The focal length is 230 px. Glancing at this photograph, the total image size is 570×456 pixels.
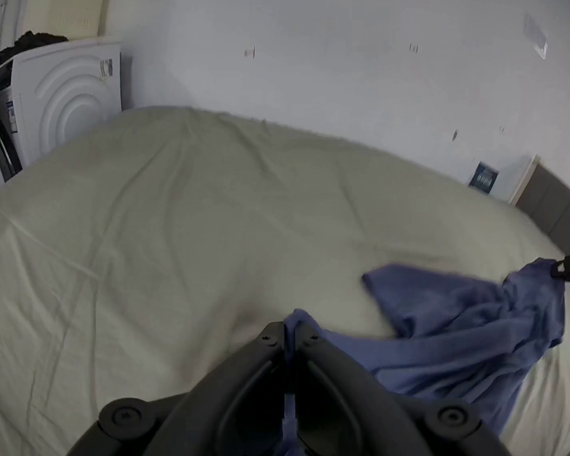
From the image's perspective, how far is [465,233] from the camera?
463mm

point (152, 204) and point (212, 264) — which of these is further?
point (152, 204)

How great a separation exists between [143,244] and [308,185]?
329mm

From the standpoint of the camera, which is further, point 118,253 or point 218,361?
point 118,253

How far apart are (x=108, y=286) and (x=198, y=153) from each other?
36.9 cm

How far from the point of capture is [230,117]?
798mm

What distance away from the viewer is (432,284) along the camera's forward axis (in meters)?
0.27

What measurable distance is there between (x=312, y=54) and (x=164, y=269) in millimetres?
911

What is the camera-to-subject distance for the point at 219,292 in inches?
9.48

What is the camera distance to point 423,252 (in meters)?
0.36

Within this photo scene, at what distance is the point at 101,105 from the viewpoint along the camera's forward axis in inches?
26.29

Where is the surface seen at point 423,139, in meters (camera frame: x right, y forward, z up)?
(0.630, 0.863, 0.402)

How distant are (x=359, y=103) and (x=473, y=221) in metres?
0.63

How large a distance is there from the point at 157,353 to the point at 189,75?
107.3 centimetres

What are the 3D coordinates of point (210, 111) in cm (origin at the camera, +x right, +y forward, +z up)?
(-30.8, 82.4, 47.6)

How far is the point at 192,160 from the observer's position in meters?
0.46

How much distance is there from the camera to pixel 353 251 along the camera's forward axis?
1.092 feet

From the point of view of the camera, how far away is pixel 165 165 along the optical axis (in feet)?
1.37

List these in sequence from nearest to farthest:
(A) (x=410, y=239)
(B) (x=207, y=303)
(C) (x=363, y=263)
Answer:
1. (B) (x=207, y=303)
2. (C) (x=363, y=263)
3. (A) (x=410, y=239)

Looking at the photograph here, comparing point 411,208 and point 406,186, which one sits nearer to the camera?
point 411,208

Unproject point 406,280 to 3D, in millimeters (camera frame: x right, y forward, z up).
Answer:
(165, 277, -72)

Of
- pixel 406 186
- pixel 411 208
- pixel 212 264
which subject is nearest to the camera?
pixel 212 264

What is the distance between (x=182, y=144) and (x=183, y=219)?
0.30 m
